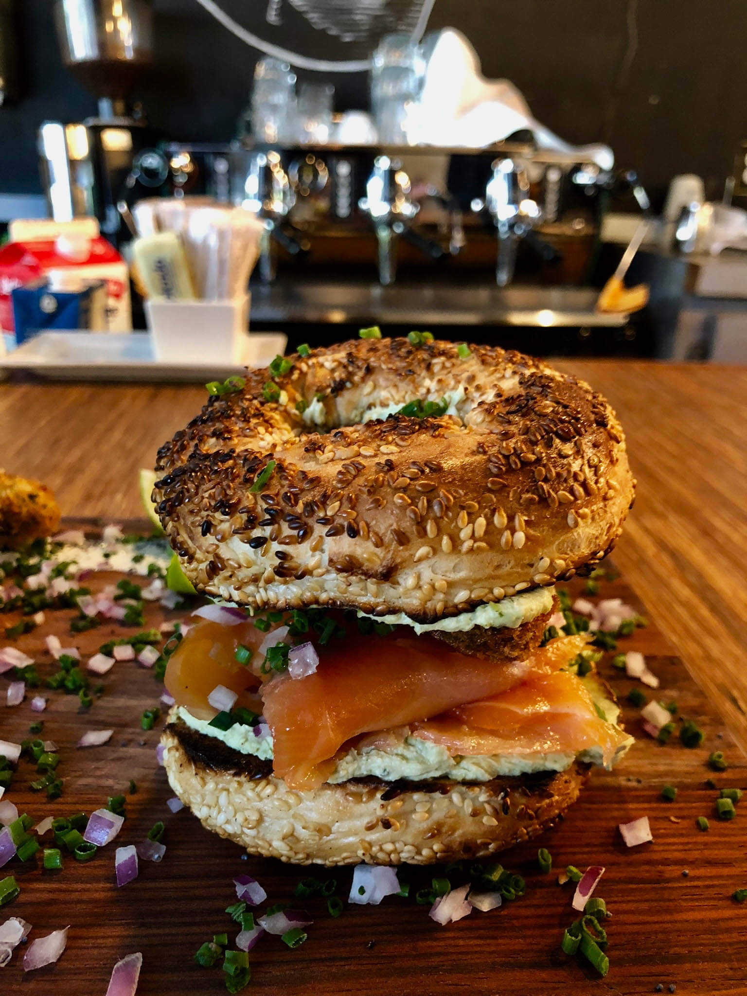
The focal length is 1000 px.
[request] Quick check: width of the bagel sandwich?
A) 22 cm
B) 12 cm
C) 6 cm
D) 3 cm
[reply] B
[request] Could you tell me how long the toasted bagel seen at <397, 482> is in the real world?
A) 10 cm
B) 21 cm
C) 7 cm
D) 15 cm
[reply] A
